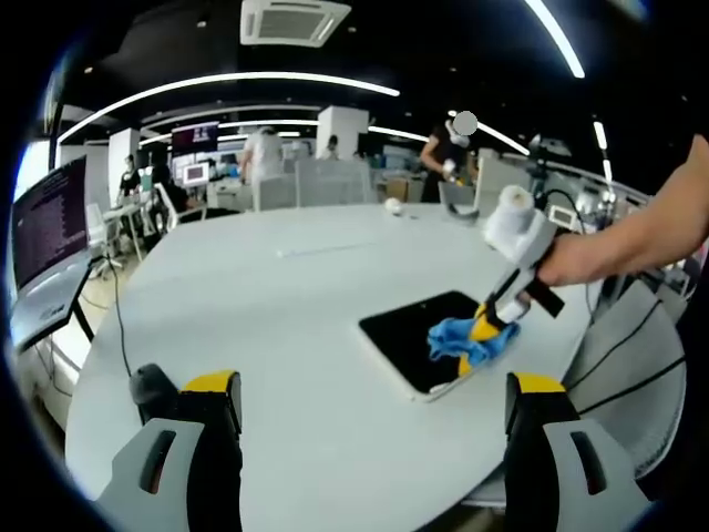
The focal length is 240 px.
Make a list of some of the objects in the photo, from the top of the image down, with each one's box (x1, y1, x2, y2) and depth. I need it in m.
computer monitor: [172, 122, 218, 157], 1.923 m
computer monitor: [357, 133, 383, 156], 3.943 m
gray chair: [474, 156, 531, 218], 1.172 m
gray chair: [296, 160, 374, 207], 1.188 m
computer monitor: [183, 162, 209, 187], 2.134 m
gray chair: [254, 175, 296, 212], 1.681 m
gray chair: [439, 182, 480, 223], 1.634 m
gray chair: [155, 183, 207, 232], 1.545 m
black tablet: [359, 291, 479, 395], 0.324 m

